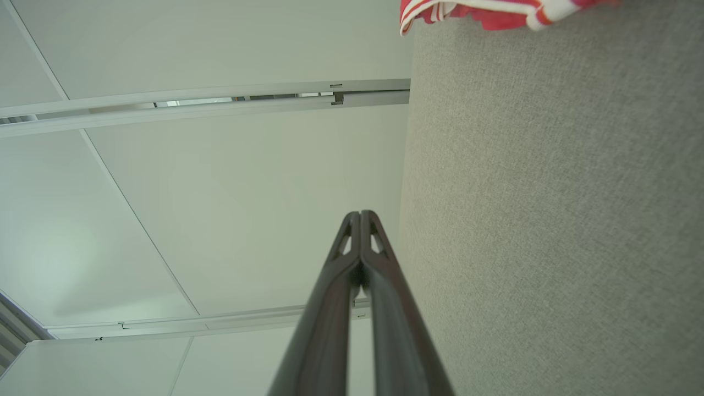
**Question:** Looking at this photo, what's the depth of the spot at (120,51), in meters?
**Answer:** The depth is 0.688 meters.

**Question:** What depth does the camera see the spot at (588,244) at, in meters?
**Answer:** Roughly 0.151 meters from the viewpoint.

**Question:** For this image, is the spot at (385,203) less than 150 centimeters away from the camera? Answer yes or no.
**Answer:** Yes.

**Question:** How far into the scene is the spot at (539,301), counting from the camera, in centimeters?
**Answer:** Looks like 19.1 centimeters.

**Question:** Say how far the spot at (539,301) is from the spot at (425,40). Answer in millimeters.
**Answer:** Looks like 335 millimeters.

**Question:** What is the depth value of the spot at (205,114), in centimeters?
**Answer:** Its depth is about 79.7 centimeters.

